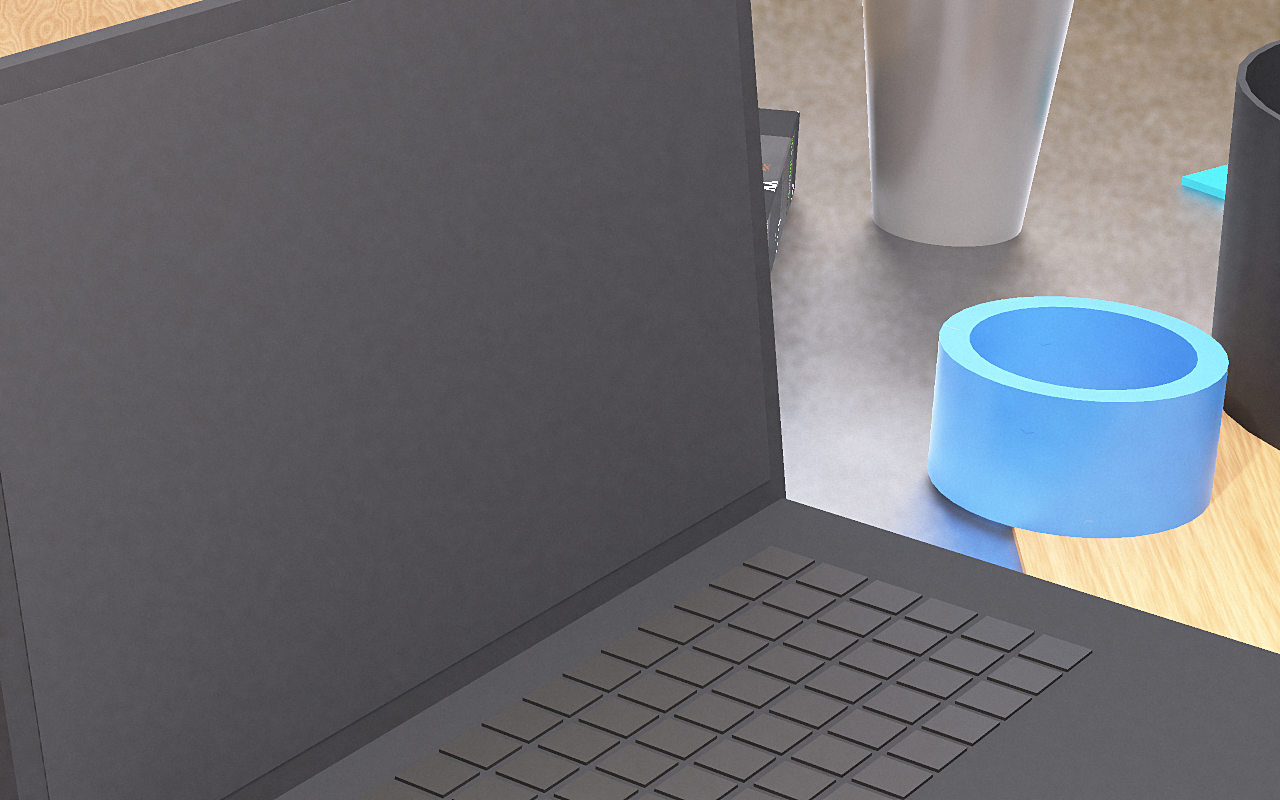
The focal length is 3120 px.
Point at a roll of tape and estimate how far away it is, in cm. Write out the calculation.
Pixel: (1076, 434)
Endpoints: (933, 399), (1219, 435)
Size in the image = sqrt((1219 - 933)^2 + (435 - 399)^2) = 288 px
True size: about 9.4 cm
Distance = focal length * true size / size in the image = 3120 * 9.4 / 288 = 101.8 cm
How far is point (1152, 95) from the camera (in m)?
1.503
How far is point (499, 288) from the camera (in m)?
0.868
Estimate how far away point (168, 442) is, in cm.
76.3
